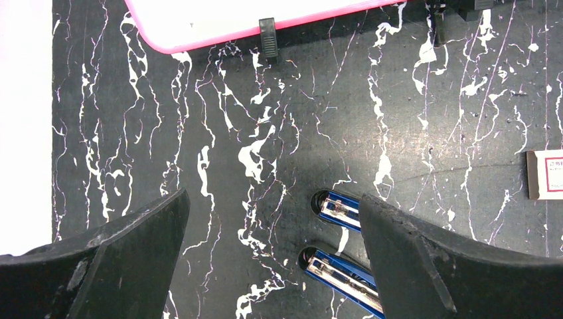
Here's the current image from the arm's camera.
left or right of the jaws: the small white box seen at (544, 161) right
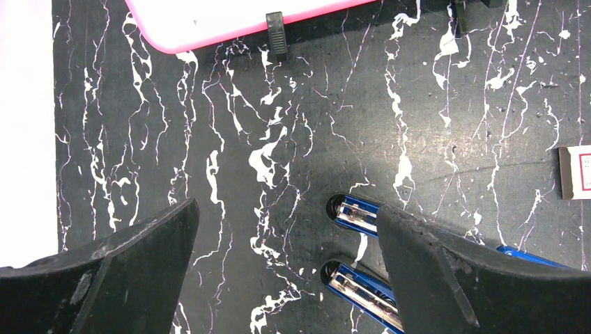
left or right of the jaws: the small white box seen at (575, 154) right
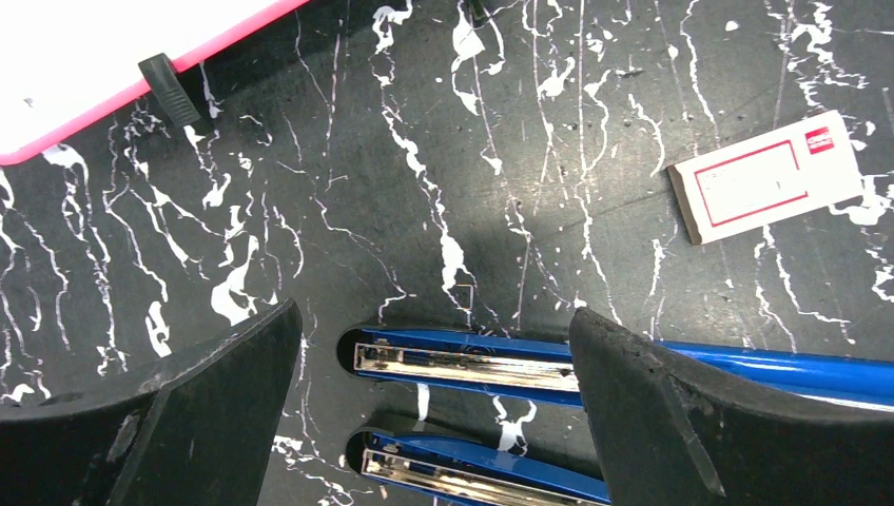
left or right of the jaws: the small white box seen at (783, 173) right
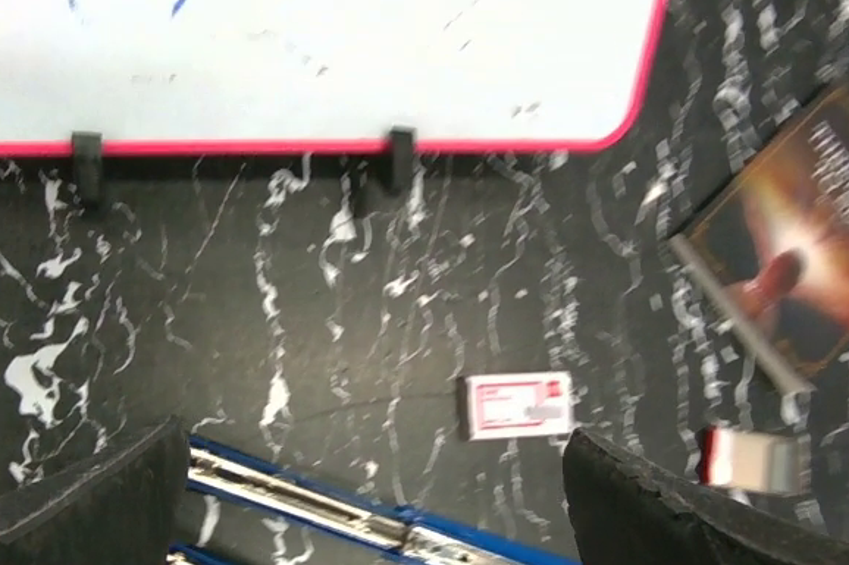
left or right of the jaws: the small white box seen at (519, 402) right
